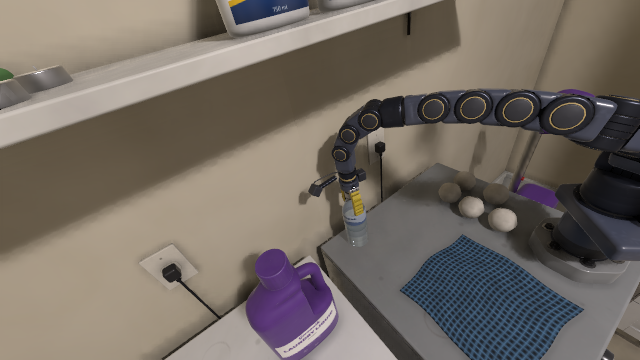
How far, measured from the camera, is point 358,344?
53.2cm

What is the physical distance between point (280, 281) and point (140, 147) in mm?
331

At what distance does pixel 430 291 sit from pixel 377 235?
0.211 metres

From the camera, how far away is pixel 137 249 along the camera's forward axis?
479mm

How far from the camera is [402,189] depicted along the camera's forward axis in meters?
0.887

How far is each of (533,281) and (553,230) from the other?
0.142 m

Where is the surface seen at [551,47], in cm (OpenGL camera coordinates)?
(118.4, 67.8, -122.0)

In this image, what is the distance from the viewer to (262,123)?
20.41 inches

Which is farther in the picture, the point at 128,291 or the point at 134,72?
the point at 128,291

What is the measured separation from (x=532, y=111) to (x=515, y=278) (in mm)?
440

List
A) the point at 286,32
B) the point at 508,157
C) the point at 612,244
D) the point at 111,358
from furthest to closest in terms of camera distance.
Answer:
the point at 508,157
the point at 111,358
the point at 612,244
the point at 286,32

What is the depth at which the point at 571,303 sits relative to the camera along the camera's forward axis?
51.2 centimetres

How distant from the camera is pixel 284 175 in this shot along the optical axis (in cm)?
61.1

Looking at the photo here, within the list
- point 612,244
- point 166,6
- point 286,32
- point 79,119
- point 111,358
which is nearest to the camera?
point 79,119

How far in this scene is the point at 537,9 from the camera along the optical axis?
1.001 metres

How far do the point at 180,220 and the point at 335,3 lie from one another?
1.594ft

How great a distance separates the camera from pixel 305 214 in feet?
2.352

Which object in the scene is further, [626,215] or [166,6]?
[626,215]

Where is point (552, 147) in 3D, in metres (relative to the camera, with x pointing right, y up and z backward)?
(1.383, 0.193, -1.419)

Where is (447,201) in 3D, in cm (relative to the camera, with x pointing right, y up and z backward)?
(41.6, -7.0, -77.9)

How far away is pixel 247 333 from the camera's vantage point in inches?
23.41

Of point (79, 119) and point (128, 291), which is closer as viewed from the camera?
point (79, 119)

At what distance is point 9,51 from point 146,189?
0.782ft
